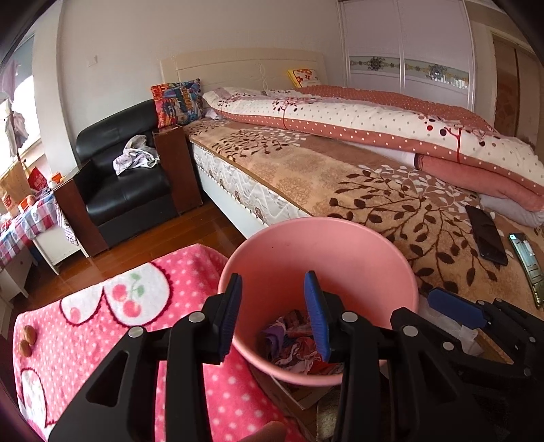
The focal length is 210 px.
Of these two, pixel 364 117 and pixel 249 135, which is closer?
pixel 364 117

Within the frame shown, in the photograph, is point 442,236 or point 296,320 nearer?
point 442,236

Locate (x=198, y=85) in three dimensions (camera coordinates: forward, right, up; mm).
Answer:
(1295, -584, 1085)

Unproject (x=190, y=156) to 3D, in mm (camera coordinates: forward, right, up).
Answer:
(1111, -483, 397)

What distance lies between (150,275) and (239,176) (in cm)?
48.9

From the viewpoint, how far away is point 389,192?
349mm

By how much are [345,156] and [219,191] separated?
638 millimetres

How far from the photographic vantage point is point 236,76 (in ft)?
4.844

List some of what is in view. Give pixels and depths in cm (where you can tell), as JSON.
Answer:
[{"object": "pink blanket", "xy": [101, 326]}, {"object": "bed", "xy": [340, 177], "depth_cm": 42.5}, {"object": "bin", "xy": [404, 268], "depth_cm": 20.9}]

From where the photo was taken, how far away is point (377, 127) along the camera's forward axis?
439 millimetres

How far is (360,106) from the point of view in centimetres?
48.6

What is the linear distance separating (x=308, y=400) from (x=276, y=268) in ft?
0.992

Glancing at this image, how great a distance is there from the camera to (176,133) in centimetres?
99.3

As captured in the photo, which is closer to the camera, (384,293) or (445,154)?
(384,293)

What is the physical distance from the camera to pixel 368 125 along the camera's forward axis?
46.1 centimetres

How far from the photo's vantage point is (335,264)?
0.319m

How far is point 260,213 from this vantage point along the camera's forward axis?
2.072ft

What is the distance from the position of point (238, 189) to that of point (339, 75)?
2.495 meters
